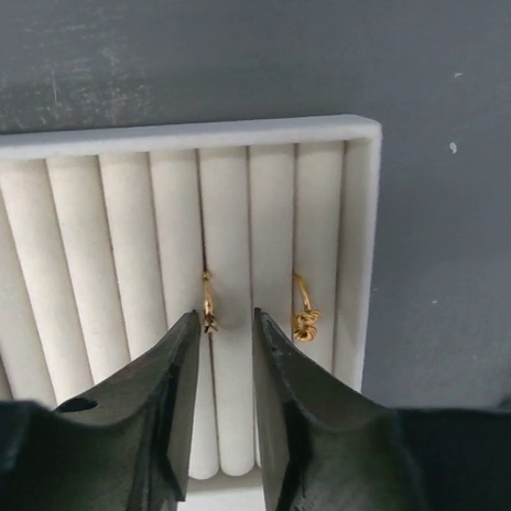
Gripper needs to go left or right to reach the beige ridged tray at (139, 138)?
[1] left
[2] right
[1]
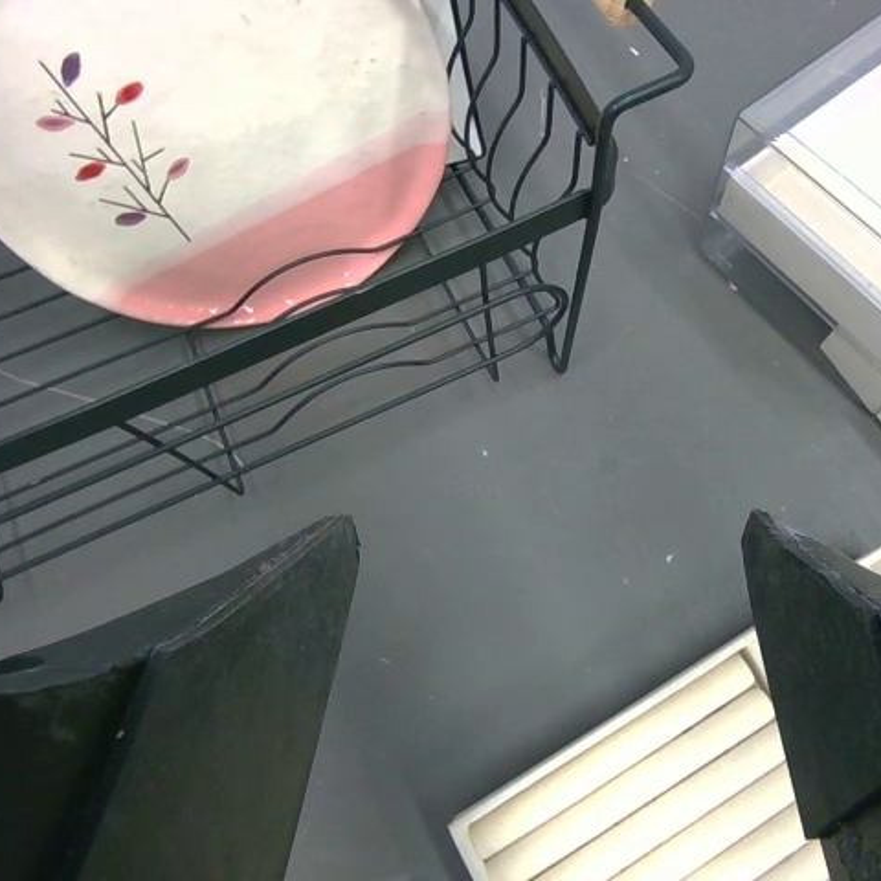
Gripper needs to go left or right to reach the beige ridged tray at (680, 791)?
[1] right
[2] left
[1]
